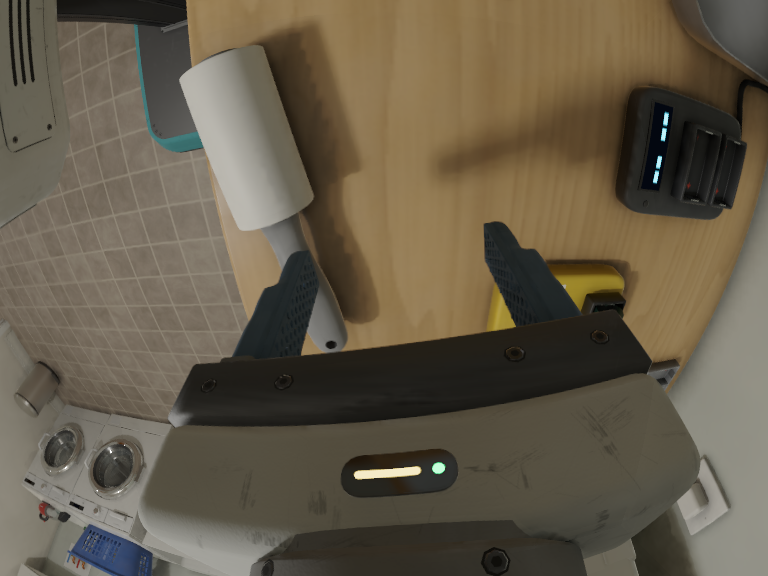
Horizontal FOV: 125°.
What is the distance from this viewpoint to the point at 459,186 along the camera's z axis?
0.228 meters

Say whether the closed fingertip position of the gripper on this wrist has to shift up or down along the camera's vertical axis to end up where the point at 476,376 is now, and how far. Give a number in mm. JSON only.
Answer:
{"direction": "down", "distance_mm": 33}

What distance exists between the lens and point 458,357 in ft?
0.235

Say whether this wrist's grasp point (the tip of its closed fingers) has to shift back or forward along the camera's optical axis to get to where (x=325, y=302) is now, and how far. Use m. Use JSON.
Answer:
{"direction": "forward", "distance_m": 0.077}

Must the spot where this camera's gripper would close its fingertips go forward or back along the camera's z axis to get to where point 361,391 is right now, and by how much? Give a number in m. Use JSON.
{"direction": "back", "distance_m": 0.094}

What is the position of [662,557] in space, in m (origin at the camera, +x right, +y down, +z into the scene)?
(0.422, 0.408, 0.296)

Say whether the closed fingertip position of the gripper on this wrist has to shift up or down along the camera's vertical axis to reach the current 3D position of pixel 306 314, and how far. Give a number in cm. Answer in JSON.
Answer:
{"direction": "down", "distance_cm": 2.7}

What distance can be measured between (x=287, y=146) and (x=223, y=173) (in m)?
0.039

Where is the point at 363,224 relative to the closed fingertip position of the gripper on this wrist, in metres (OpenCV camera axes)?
(-0.021, -0.029, 0.081)

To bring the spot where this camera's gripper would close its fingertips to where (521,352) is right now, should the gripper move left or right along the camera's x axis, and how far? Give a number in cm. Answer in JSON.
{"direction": "right", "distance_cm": 2.2}

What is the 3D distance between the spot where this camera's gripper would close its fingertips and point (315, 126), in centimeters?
11.0

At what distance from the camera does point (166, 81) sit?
659 millimetres

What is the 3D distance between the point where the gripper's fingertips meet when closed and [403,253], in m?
0.095

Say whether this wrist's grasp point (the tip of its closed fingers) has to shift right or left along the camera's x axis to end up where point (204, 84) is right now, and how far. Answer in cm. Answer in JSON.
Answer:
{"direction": "left", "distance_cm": 9.9}

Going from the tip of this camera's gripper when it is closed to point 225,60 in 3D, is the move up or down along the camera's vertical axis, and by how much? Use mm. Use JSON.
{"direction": "up", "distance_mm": 99}

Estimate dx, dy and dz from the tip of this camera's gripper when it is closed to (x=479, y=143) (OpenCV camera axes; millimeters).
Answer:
(56, -79, 48)

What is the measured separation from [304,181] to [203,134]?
6.6cm

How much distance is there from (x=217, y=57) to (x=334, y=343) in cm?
21.1

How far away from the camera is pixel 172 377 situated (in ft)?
5.434

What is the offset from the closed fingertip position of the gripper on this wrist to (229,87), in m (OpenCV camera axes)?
(-0.085, -0.086, -0.016)
